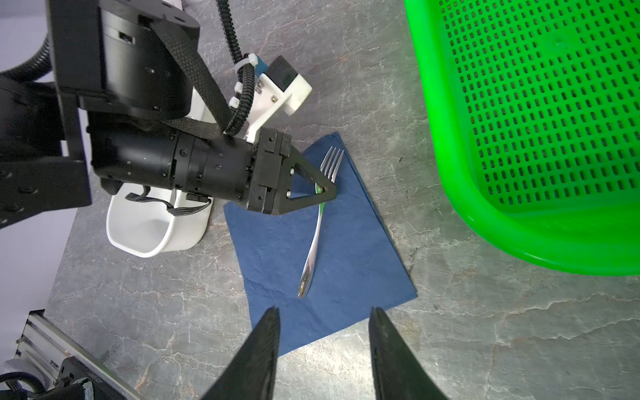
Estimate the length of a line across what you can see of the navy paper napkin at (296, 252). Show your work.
True span ≈ 19.5 cm
Edge pixels: (243, 279), (377, 213)
Span in pixels = √((377 - 243)² + (279 - 213)²) = 149 px
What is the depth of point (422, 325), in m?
0.215
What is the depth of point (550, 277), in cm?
18.7
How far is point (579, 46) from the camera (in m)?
0.208
